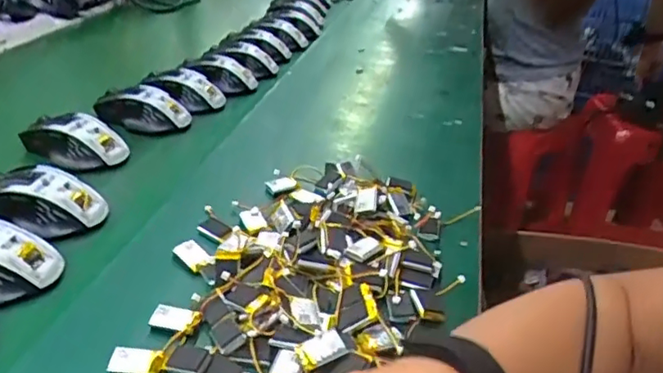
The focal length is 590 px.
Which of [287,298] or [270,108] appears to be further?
[270,108]

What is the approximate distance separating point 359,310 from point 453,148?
481mm

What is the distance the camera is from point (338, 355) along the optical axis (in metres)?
0.40

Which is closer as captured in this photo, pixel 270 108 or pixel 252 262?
pixel 252 262

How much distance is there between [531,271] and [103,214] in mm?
950

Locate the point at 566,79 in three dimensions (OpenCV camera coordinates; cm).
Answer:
(64.2, -29.2, 162.2)

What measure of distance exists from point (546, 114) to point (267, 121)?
3.609 ft

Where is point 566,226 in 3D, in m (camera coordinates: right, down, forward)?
(0.846, 0.143, 2.121)

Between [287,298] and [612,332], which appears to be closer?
[612,332]

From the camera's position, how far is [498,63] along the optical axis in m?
1.61

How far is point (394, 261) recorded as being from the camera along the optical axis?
1.590ft

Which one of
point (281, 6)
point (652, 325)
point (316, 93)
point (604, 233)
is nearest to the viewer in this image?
point (652, 325)

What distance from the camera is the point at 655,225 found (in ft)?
7.29

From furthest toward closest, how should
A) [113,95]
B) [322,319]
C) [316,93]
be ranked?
[316,93], [113,95], [322,319]

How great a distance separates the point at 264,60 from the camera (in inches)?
37.34

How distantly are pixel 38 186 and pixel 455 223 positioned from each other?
396mm

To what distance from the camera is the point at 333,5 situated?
4.764ft

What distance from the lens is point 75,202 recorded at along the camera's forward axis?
1.711ft

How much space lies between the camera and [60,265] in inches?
18.48

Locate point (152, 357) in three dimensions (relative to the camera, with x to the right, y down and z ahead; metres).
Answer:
(-0.120, 0.114, 0.388)

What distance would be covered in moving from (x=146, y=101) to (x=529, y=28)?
1.08 meters

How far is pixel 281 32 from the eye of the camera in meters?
1.08
